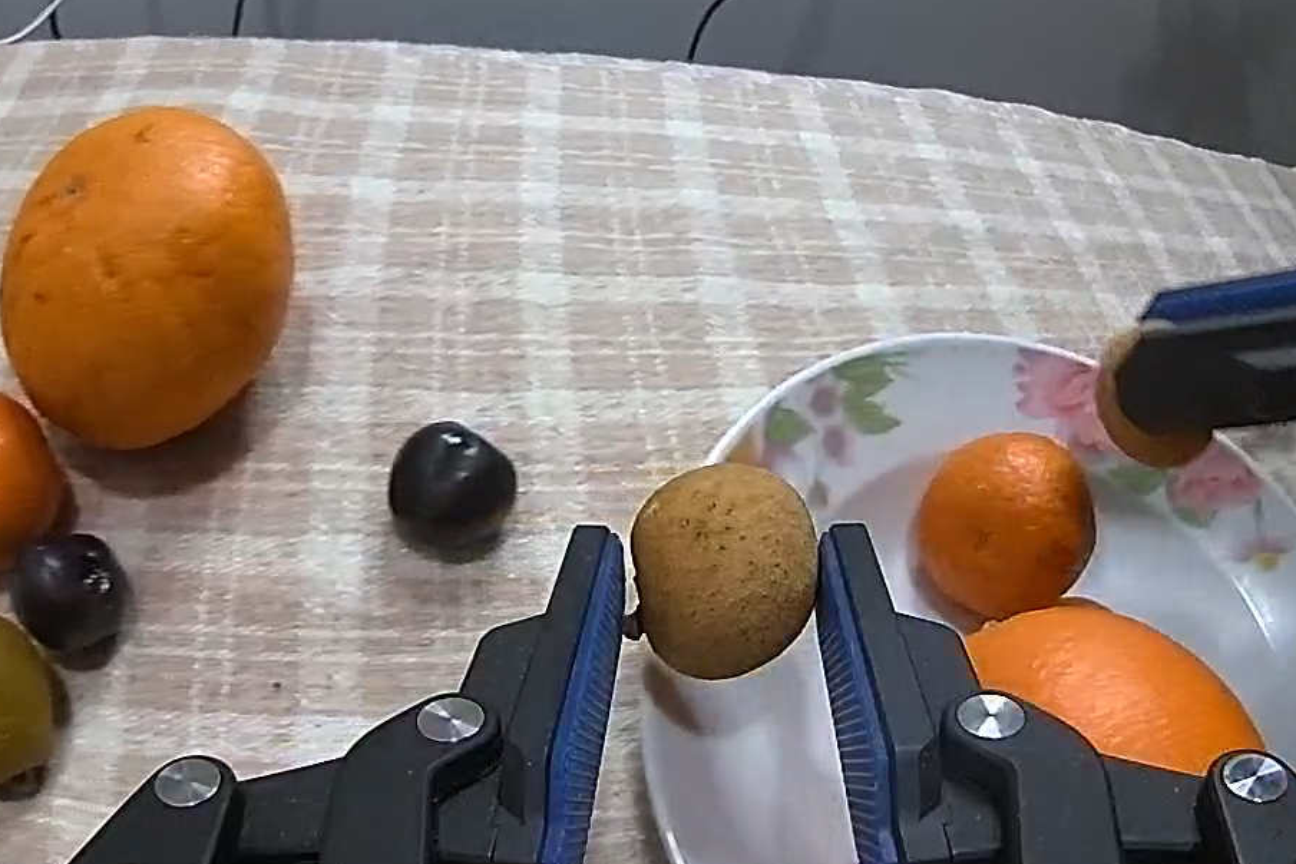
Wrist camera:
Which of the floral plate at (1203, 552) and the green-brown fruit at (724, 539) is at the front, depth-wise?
The green-brown fruit
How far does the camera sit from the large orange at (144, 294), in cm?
13.6cm
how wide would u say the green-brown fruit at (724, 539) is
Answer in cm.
2.4cm
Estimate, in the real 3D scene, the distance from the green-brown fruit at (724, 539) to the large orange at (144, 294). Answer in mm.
113mm
